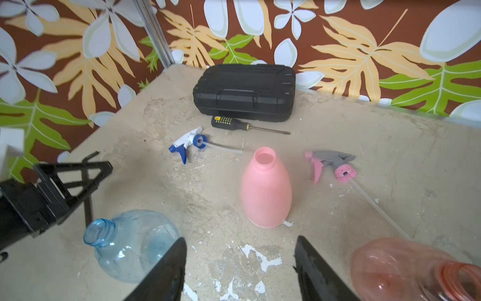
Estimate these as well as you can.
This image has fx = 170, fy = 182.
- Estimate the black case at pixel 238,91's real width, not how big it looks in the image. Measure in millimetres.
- Approximately 139 mm.
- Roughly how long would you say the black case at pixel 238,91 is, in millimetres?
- Approximately 244 mm.
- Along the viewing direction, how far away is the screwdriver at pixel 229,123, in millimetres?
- Approximately 402 mm.
